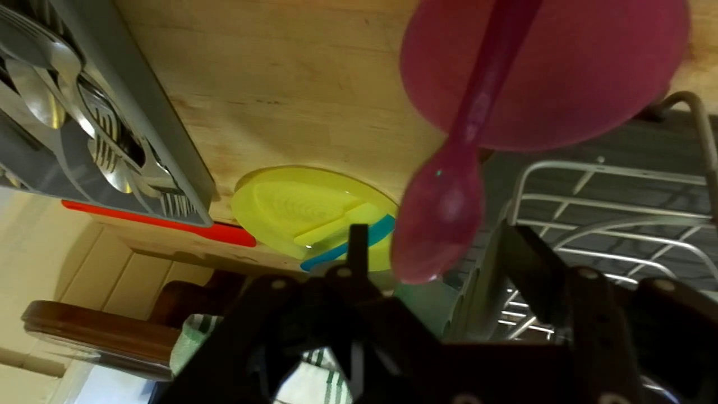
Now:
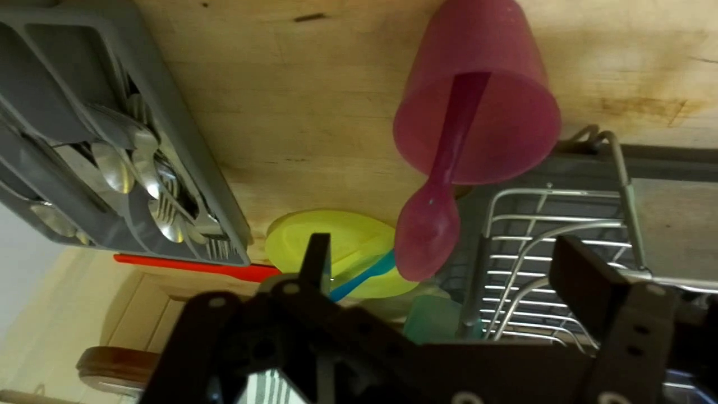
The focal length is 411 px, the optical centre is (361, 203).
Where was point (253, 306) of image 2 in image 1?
on the gripper
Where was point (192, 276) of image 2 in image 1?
[154, 230]
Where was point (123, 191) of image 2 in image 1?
[52, 125]
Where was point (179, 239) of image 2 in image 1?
[127, 189]
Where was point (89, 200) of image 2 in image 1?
[15, 134]
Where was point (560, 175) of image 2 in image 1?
[614, 148]
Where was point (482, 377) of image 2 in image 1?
on the gripper
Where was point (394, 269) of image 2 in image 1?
[383, 242]
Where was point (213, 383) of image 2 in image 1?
on the gripper
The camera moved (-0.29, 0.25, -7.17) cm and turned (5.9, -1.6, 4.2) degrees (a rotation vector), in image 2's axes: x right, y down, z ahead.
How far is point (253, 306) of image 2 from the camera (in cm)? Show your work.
In image 1: it moves with the camera, so can't triangulate
Depth by eye ~ 11.4 cm
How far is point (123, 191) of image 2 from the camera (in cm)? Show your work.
In image 1: (52, 125)
Lens distortion: small
Without the rotation = (52, 125) rotated by (-5.9, 1.6, -4.2) degrees = (70, 191)
Parallax in x = 70 - 123 = -53 px
Pixels from centre = 70 - 361 = -291 px
Depth = (focal length * move right - pixels from centre * move ahead) / parallax = (411 * (-0.29) - (-291) * (-7.17)) / (-53) = (-119.19 - 2086.47) / (-53) = -2205.66 / (-53) = 41.6 cm
